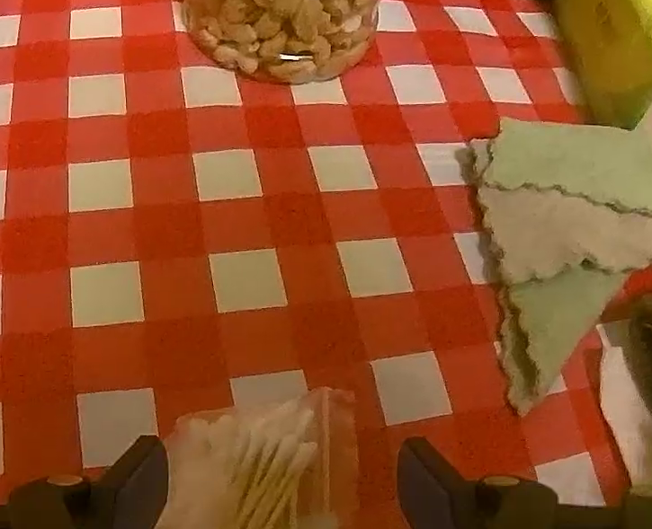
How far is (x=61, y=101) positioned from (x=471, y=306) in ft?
0.694

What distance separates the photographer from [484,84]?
1.191 ft

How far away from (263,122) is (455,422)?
0.165 m

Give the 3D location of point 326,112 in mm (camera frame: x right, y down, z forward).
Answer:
(1, -76, 328)

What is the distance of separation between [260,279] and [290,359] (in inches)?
1.44

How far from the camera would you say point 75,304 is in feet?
0.806

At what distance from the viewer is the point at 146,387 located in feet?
0.769

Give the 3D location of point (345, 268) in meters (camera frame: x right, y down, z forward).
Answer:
(0.008, 0.002, 0.280)

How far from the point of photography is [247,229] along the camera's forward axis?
281 mm

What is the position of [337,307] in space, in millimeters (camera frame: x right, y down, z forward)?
(5, 17, 269)

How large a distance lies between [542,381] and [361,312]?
0.078m

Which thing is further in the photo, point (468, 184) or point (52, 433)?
point (468, 184)

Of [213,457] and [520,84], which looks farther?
[520,84]

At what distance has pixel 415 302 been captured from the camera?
0.912 feet

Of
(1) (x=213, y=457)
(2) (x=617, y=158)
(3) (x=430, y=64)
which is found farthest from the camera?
(3) (x=430, y=64)

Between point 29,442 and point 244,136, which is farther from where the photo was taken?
point 244,136

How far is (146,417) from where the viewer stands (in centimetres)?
22.8

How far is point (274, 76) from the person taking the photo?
12.89 inches

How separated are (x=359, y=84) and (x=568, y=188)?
0.122m

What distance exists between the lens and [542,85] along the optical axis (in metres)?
0.375

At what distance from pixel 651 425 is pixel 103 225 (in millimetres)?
250

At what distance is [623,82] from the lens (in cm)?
33.2

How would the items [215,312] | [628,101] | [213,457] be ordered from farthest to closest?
1. [628,101]
2. [215,312]
3. [213,457]
